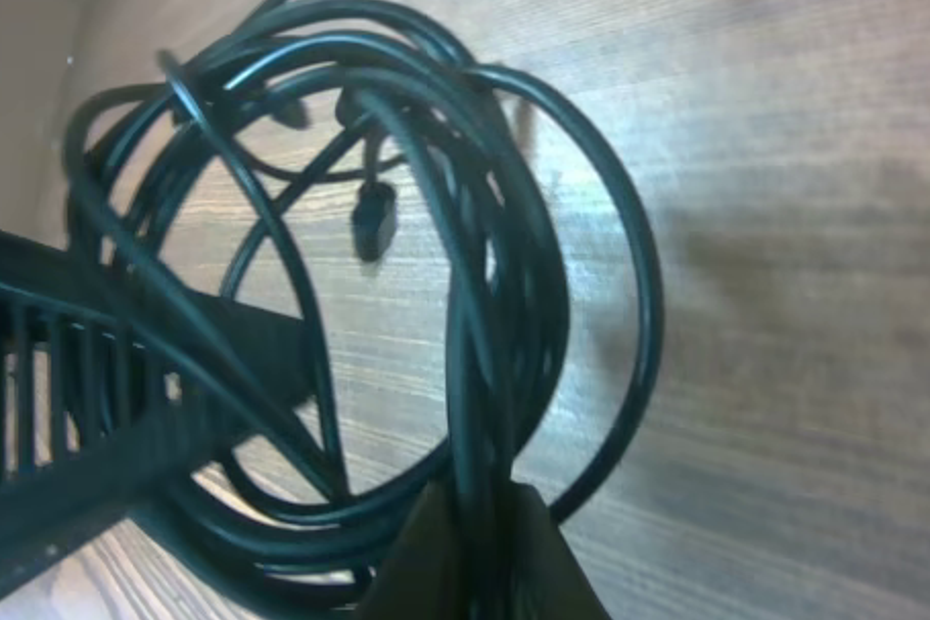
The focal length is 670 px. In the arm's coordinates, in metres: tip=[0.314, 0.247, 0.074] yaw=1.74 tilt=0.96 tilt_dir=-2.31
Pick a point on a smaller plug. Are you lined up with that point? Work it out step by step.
Smaller plug: at (377, 199)
Where the gripper would land, going straight down: (728, 493)
Offset right in the picture: about -0.139 m
Offset up in the picture: about 0.111 m
Picture right, in the arm's axes = (cos(yaw), sin(yaw)) = (cos(1.74), sin(1.74)) = (-0.168, 0.986)
Picture up, in the arm's axes = (-sin(yaw), cos(yaw)) = (-0.986, -0.168)
Move = offset right * picture right + offset up * picture up = -0.139 * (-0.168, 0.986) + 0.111 * (-0.986, -0.168) = (-0.086, -0.156) m
Target = tip + move = (0.314, 0.247) + (-0.086, -0.156) = (0.228, 0.091) m
Distance to move = sqrt((-0.086)^2 + (-0.156)^2) = 0.178 m
Lined up (within 0.02 m)? 0.178 >= 0.02, so no
